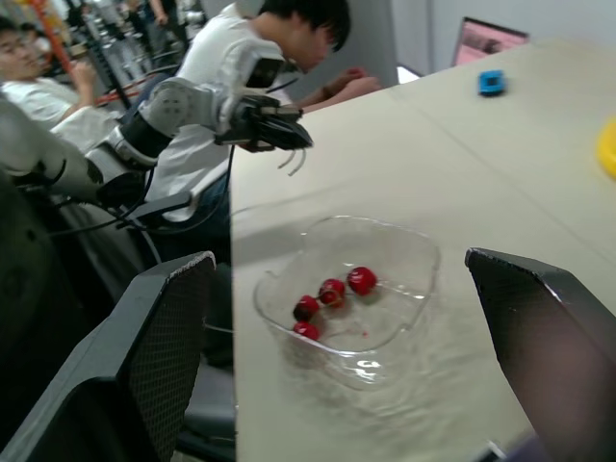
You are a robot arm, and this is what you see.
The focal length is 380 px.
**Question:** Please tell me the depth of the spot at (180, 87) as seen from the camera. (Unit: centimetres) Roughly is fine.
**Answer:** 43 centimetres

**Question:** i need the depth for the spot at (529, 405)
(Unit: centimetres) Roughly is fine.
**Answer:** 8 centimetres

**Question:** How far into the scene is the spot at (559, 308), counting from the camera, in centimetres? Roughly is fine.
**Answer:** 7 centimetres

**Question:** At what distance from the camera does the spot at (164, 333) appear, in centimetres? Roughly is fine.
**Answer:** 7 centimetres

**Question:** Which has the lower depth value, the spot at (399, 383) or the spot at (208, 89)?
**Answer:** The spot at (399, 383)

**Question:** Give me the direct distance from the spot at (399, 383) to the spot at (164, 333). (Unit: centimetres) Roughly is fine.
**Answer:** 30 centimetres

